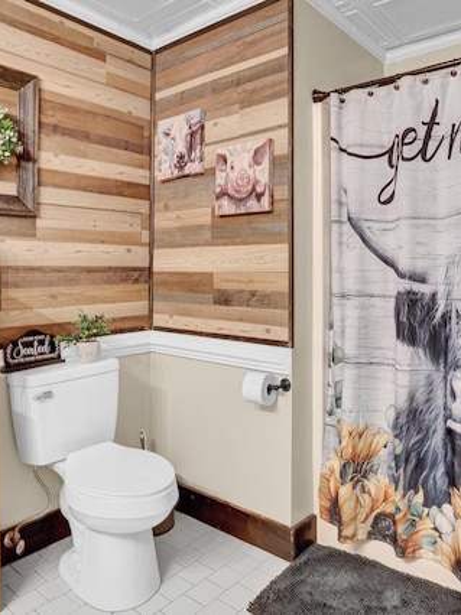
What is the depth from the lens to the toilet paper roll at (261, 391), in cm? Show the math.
Edge pixels: (241, 391), (278, 391)
True size across the line of sight ≈ 15.7 cm
Size in the image = 278 - 241 = 37 px
Focal length ≈ 510 px
Distance = focal length · true size / size in the image = 510 · 15.7 / 37 = 216.4 cm
